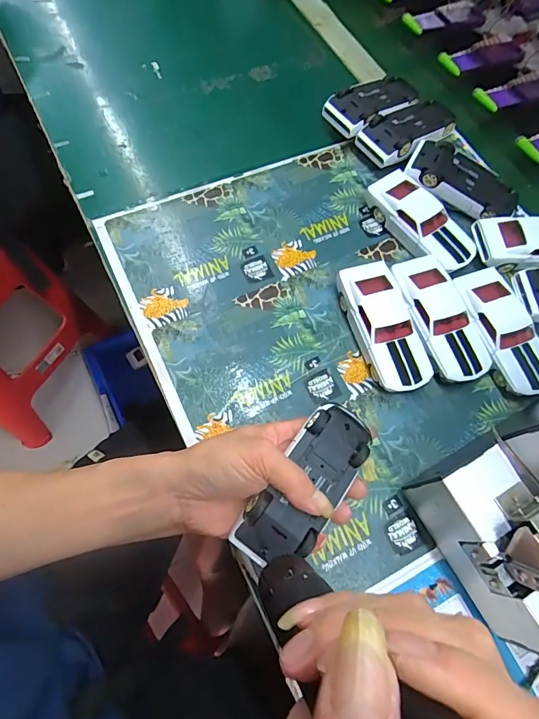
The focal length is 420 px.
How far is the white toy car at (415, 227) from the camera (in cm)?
44.6
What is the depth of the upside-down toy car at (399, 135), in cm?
49.6
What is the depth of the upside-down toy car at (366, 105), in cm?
51.0
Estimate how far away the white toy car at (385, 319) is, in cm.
39.7
